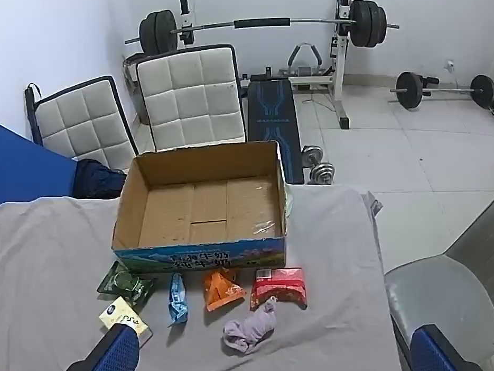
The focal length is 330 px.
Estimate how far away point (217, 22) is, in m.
1.82
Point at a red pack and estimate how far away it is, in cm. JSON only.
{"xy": [281, 283], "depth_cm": 58.2}
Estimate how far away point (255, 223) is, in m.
0.68
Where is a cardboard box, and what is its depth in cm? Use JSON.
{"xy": [202, 206], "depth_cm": 70.4}
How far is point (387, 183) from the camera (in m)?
1.71
